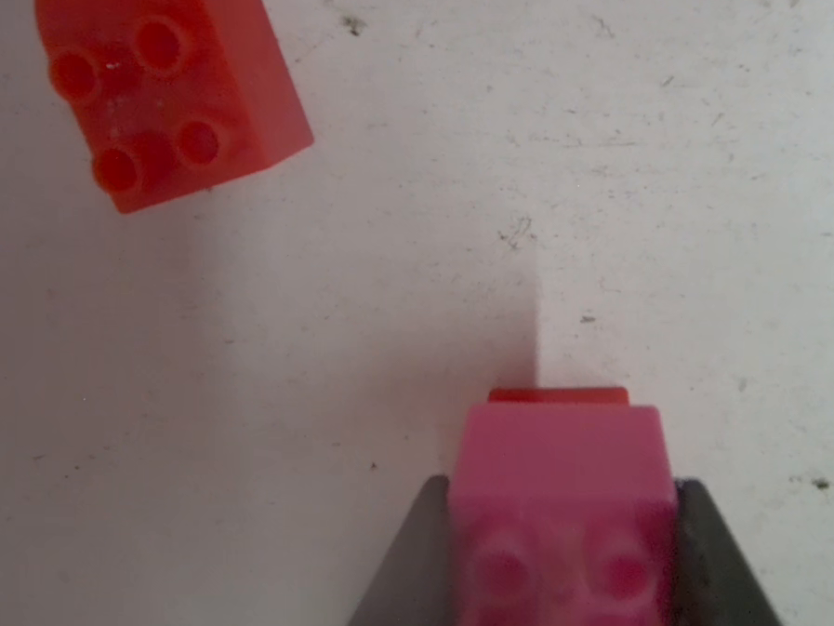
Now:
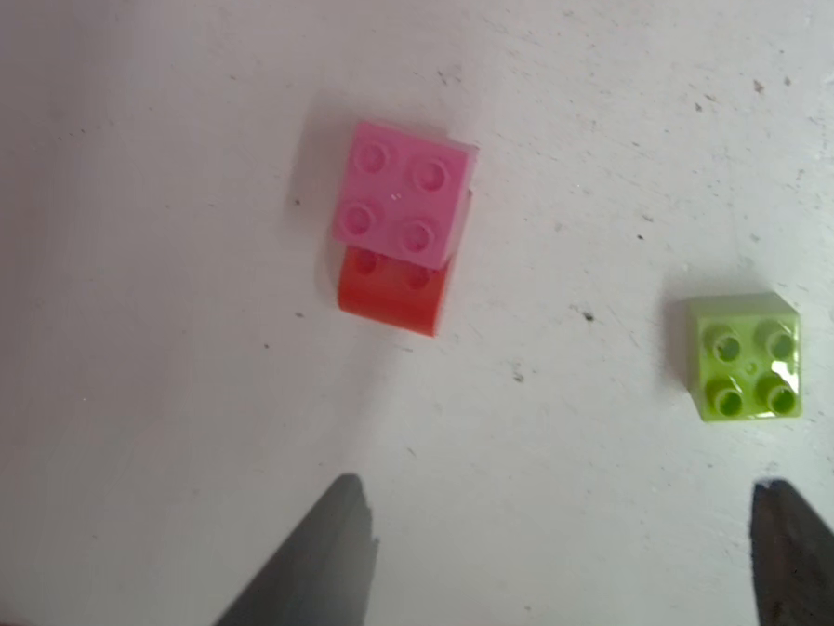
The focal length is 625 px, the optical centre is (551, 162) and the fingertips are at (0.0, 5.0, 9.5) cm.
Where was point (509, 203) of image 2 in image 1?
[660, 374]
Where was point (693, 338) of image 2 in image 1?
out of view
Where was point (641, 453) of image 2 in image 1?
out of view
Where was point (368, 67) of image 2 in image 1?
[399, 265]
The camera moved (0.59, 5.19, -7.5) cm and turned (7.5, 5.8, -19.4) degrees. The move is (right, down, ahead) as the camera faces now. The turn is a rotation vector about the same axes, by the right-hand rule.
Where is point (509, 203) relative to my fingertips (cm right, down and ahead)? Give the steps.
Match in image 1: (660, 374)
Lens distortion: small
With the camera's turn undone = (660, 374) rotated by (-7.5, -5.8, 19.4) degrees = (507, 482)
Disparity in y = 482 - 203 = 279 px
Pixels from centre = 482 - 162 = 320 px
Depth = (focal length * move down - pixels from centre * move ahead) / disparity = (625 * 5.19 - 320 * (-7.5)) / 279 = (3243.75 - (-2400)) / 279 = 5643.75 / 279 = 20.2 cm
Right of the camera = (x - centre x) * depth / focal length = (509 - 551) * 20.2 / 625 = -1.4 cm
Down from the camera = (y - centre y) * depth / focal length = (203 - 162) * 20.2 / 625 = 1.3 cm
Offset = (right, down, depth) - fingertips = (-1.4, 1.3, 20.2) - (0.0, 5.0, 9.5) = (-1.4, -3.7, 10.7) cm
Between the fingers? no
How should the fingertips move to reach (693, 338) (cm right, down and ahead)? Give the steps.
Match in image 1: out of view, so can't triangulate
Depth by eye: about 19.8 cm
Right of the camera: about 4.5 cm
Down from the camera: about 5.2 cm
Offset = (right, down, depth) - fingertips = (4.5, 5.2, 19.8) - (0.0, 5.0, 9.5) = (4.5, 0.2, 10.3) cm
Between the fingers? no
